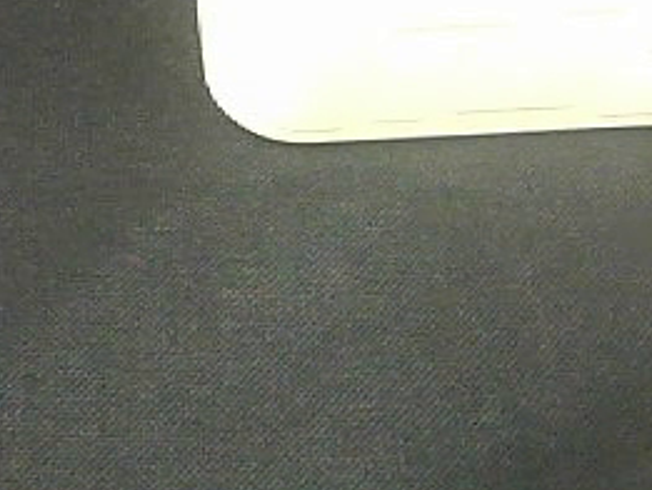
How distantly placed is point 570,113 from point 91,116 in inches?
6.26

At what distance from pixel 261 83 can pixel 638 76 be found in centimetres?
11.7

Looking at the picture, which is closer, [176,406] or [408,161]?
[176,406]

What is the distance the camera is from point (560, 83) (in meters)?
0.406

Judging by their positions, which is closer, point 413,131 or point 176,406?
point 176,406

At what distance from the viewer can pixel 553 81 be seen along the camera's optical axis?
404 mm

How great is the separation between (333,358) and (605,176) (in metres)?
0.116

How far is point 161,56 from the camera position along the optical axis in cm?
44.1

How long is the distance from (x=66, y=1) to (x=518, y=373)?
0.688 feet

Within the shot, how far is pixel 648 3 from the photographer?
37.3 cm

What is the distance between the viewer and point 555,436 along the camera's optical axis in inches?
14.79

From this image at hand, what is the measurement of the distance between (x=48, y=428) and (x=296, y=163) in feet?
0.407

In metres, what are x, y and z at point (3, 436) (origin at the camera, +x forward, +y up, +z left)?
(0.357, -0.056, 0.094)

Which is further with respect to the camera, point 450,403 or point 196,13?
point 196,13

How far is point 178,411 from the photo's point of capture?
36.7 cm

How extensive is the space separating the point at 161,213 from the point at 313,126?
58 millimetres

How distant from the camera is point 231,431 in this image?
36.5 cm

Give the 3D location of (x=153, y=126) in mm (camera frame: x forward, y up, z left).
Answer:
(424, 41, 59)

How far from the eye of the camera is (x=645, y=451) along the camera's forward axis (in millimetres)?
376

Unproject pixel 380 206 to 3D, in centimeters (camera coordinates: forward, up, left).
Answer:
(41.4, 1.3, -1.8)

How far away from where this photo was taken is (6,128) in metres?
0.418
